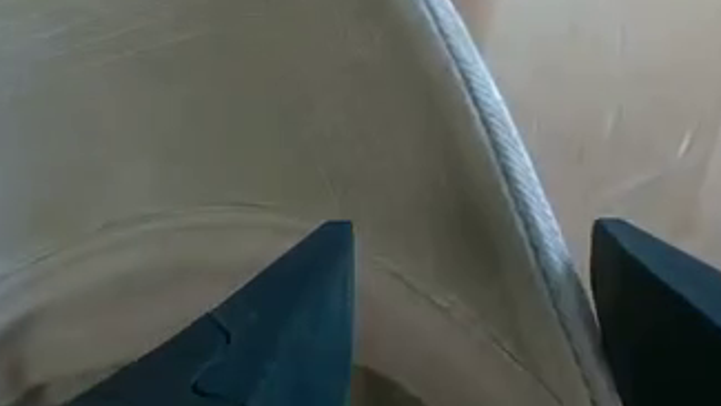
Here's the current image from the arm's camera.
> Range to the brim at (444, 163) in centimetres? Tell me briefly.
Close to 12.2 cm.
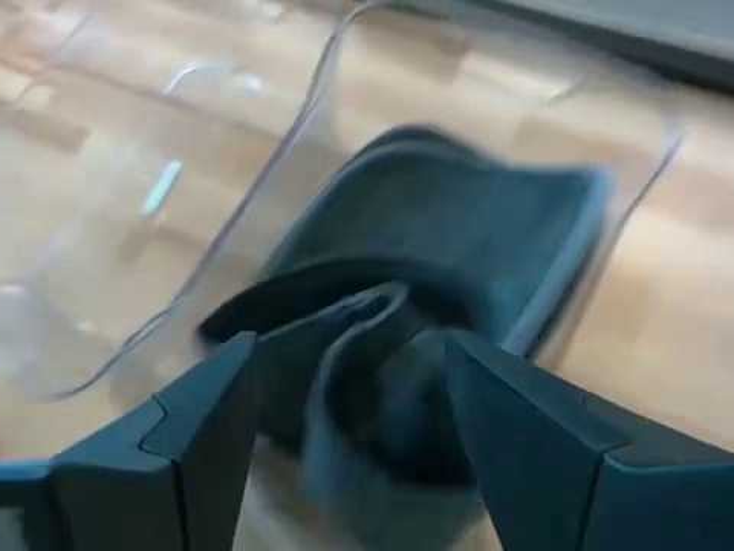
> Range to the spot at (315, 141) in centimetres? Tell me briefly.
Close to 36.3 cm.
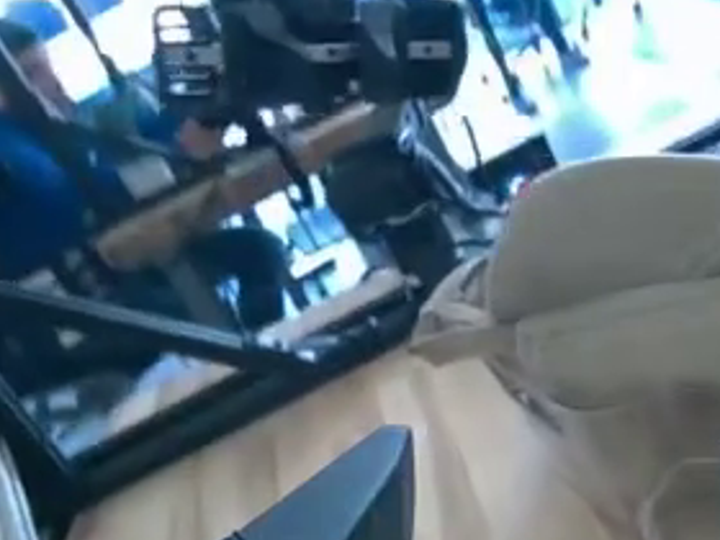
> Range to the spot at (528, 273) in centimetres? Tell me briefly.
Close to 35.4 cm.
